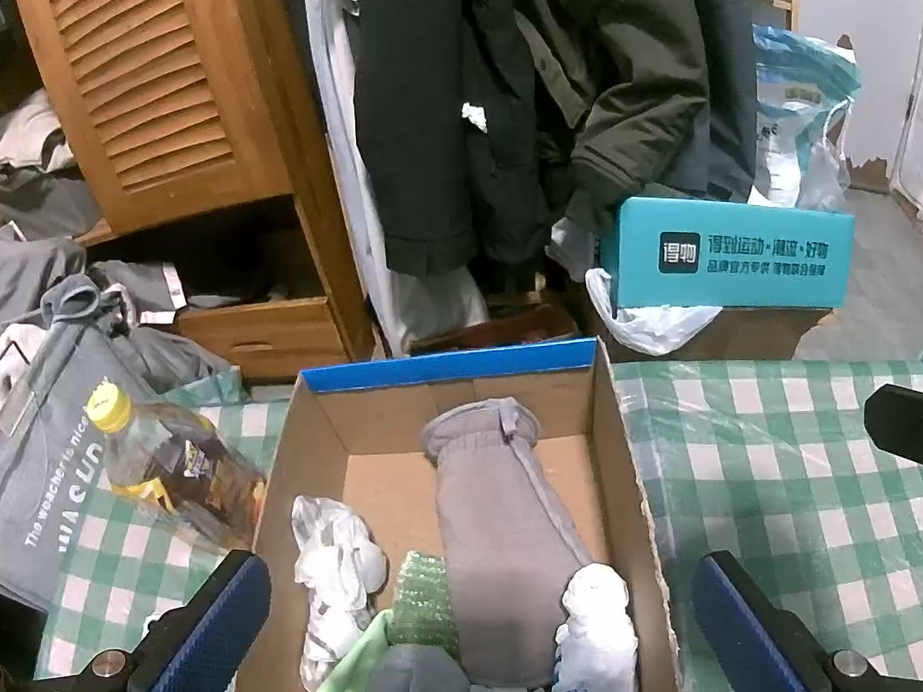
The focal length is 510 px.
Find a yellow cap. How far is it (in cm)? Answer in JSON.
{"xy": [107, 405], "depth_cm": 26.3}
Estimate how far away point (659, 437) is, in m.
0.407
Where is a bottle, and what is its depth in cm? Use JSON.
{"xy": [168, 458], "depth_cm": 29.5}
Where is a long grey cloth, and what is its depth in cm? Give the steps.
Location: (515, 549)
Endpoints: (444, 554), (576, 532)
Size in the image = sqrt((576 - 444)**2 + (554 - 532)**2) = 134 px
Actual size ~ 9.1 cm
Depth = focal length * actual size / size in the image = 510 * 9.1 / 134 = 34.6 cm
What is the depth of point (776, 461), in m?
0.394
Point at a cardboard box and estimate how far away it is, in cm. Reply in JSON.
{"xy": [353, 424], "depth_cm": 41.4}
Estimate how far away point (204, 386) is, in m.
0.598
